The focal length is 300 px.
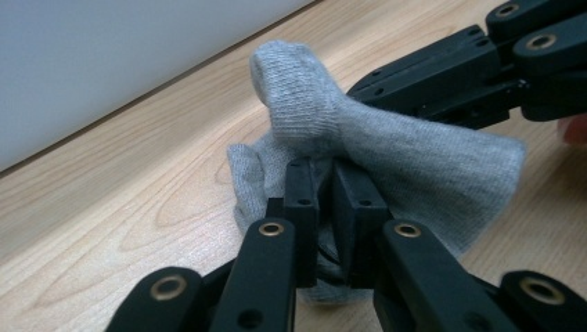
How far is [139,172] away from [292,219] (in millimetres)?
96

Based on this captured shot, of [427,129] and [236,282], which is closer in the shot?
[236,282]

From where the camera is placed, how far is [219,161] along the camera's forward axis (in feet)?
0.446

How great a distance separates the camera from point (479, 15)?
0.192 meters

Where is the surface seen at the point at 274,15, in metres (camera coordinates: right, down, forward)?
(-0.011, -0.093, 0.186)

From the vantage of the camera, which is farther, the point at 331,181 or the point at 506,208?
the point at 506,208

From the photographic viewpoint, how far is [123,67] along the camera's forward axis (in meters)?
0.141

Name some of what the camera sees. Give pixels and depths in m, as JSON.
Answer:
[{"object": "grey sock", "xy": [388, 158], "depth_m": 0.072}]

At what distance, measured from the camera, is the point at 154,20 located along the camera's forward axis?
137mm

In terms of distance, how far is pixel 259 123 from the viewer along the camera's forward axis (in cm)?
14.8

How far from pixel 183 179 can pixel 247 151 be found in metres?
0.042

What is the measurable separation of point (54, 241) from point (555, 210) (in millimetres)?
198

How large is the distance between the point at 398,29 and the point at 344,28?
3.4 cm

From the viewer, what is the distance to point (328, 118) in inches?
3.12

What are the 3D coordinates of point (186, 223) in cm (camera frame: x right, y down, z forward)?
(-4.2, 2.3, 11.9)

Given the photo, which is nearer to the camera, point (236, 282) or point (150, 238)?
point (236, 282)

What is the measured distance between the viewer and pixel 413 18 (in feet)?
0.637

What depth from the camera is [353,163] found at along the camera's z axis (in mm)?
83
